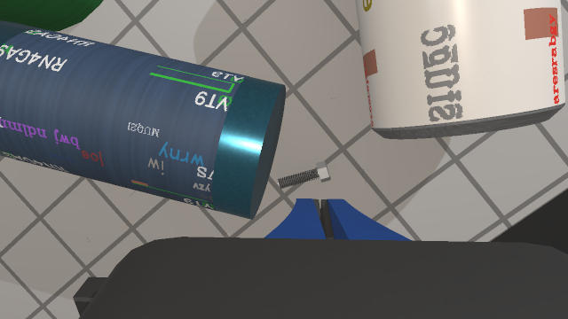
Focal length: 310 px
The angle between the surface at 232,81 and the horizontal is 60 deg.
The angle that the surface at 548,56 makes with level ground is 30 deg.
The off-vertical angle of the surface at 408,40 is 47 deg.
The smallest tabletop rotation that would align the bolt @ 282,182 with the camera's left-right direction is 17 deg.
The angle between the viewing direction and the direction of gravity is 10 deg.
